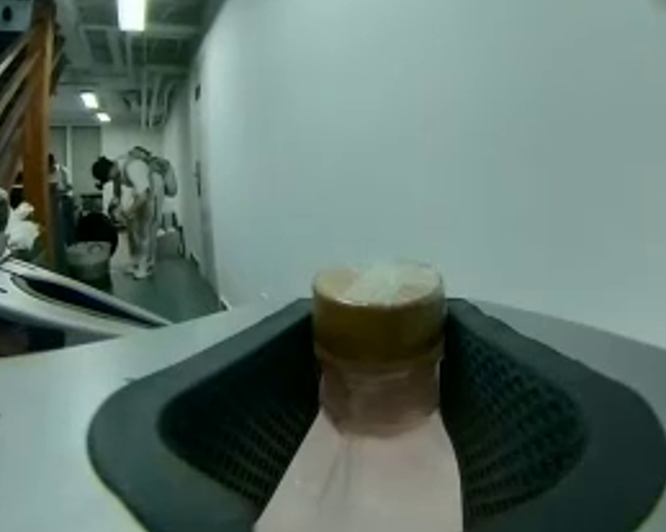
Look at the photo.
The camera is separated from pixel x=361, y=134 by 37 in.
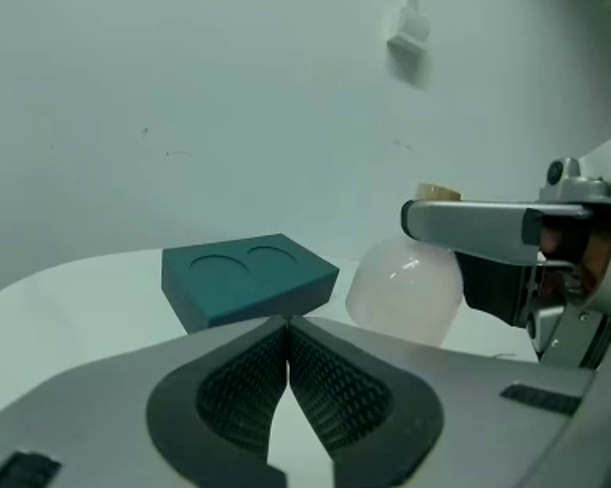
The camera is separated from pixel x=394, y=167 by 22 in.
